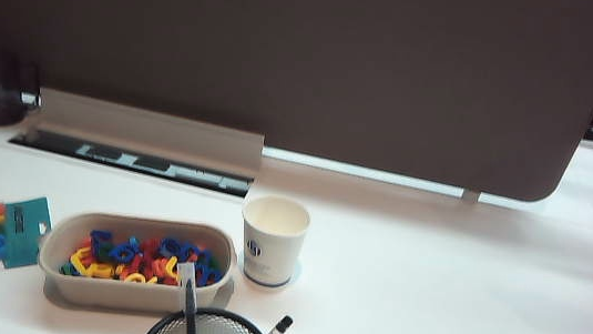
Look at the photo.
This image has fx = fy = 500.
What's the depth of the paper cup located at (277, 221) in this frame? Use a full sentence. Seen from the camera, the paper cup located at (277, 221) lies at a depth of 547 mm.
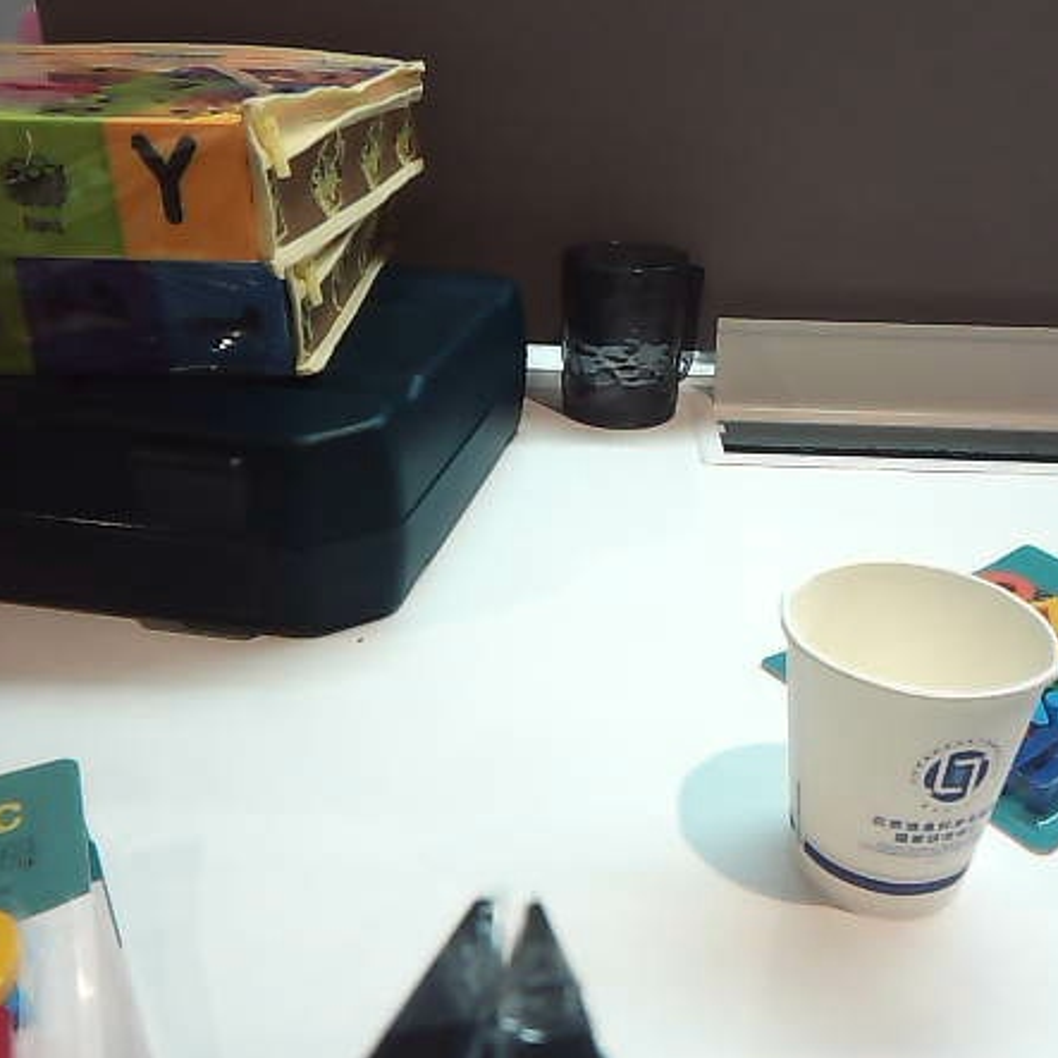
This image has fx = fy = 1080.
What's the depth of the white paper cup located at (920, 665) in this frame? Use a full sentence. Seen from the camera, the white paper cup located at (920, 665) lies at a depth of 340 mm.
